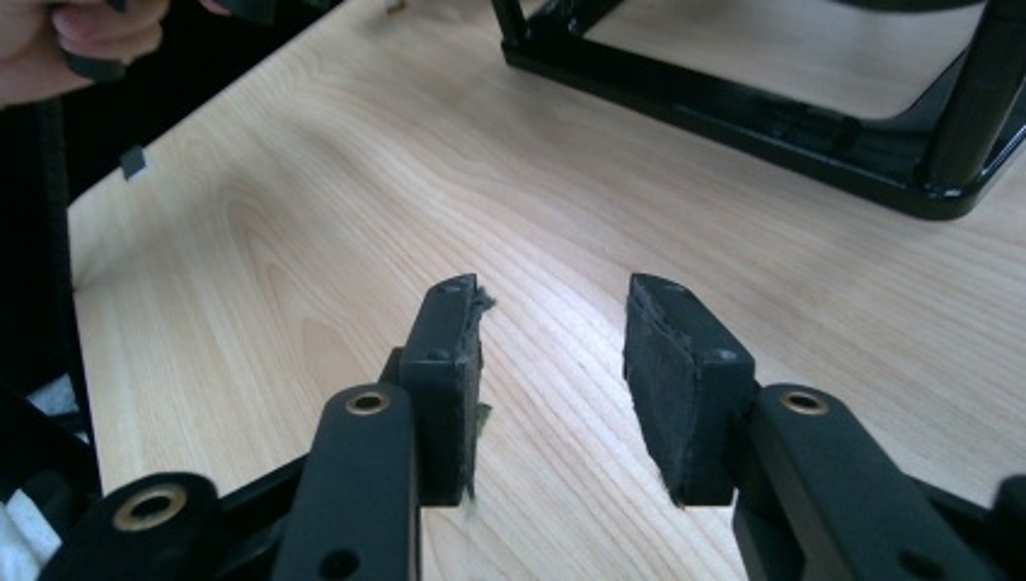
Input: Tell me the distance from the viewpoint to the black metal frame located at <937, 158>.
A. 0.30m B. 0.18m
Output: B
